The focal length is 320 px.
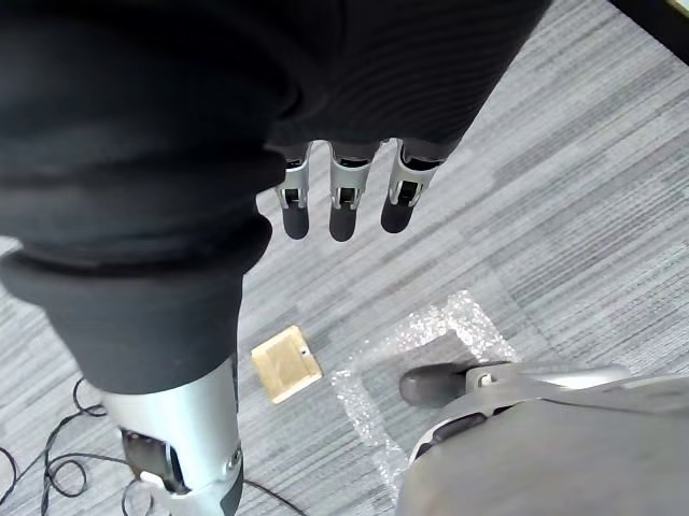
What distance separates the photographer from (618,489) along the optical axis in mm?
133

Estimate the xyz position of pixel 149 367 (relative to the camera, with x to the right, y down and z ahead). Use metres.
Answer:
(-0.034, 0.018, 0.060)

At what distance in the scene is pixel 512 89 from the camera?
0.618 metres

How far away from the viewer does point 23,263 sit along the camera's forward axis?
4.5cm

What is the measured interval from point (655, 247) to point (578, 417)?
51.1 centimetres

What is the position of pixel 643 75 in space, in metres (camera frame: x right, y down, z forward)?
(0.556, -0.356, 0.572)

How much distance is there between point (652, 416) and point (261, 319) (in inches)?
23.06

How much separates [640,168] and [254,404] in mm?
814

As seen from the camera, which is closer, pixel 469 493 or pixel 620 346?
pixel 469 493

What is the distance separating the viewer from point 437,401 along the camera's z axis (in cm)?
53.4

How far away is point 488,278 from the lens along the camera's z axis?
571 millimetres

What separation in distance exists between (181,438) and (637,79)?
0.859 metres

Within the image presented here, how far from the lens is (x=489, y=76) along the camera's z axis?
0.066m

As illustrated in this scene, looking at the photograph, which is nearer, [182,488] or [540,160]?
[182,488]

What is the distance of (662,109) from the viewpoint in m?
0.556

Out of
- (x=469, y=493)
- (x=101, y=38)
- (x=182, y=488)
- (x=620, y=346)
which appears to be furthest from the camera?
(x=620, y=346)

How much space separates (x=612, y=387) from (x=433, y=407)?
1.110 feet

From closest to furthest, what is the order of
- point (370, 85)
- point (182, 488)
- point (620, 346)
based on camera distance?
1. point (370, 85)
2. point (182, 488)
3. point (620, 346)

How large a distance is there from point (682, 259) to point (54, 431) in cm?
130.2

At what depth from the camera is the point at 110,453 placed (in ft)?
2.307

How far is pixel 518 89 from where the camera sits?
2.020 ft

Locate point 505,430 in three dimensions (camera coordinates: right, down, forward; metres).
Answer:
(0.114, 0.106, 0.218)

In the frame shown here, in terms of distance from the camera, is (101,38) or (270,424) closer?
(101,38)
